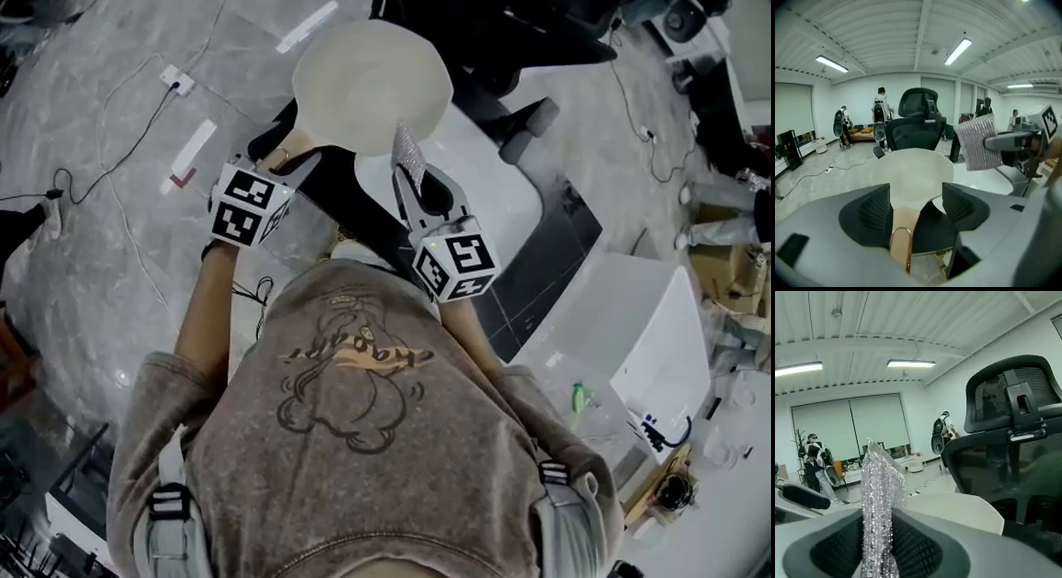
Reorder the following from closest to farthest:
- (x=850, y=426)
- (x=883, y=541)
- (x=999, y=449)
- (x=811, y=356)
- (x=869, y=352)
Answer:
(x=883, y=541)
(x=999, y=449)
(x=811, y=356)
(x=869, y=352)
(x=850, y=426)

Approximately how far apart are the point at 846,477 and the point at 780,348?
3286mm

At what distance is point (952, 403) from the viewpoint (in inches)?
171.13

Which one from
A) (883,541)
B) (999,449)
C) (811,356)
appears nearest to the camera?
(883,541)

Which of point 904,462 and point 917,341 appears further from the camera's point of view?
point 904,462

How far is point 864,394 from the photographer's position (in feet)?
13.033

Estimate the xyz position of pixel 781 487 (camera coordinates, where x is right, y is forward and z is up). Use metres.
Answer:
(-0.218, 0.145, -0.087)

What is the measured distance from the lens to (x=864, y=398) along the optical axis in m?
4.025

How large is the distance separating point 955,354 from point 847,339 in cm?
254.8

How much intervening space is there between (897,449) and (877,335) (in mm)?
3323

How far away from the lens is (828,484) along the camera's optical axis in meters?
2.257

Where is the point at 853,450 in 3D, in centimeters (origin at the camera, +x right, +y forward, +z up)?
(-188.3, 372.7, -47.2)

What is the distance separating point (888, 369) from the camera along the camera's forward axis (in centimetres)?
357.7

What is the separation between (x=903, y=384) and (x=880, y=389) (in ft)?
2.805

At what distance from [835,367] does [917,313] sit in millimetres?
2065

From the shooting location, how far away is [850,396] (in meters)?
3.730

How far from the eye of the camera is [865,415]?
402.2 cm

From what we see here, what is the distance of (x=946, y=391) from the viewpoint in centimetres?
442.8

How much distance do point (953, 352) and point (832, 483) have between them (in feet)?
13.468

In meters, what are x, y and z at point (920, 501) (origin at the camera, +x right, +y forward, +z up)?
(0.014, 0.424, -0.213)

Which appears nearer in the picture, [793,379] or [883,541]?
[883,541]

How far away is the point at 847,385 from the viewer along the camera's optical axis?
3683 millimetres
